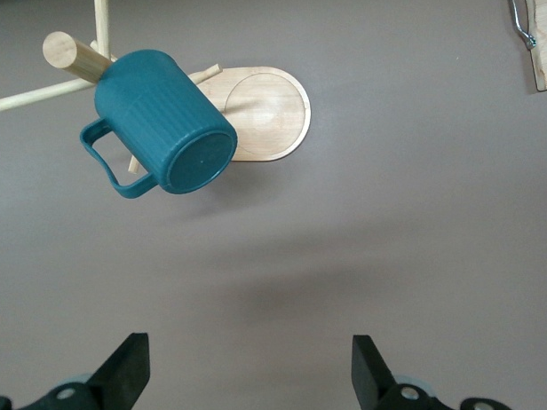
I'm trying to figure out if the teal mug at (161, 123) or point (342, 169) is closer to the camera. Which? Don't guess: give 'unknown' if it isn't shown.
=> the teal mug at (161, 123)
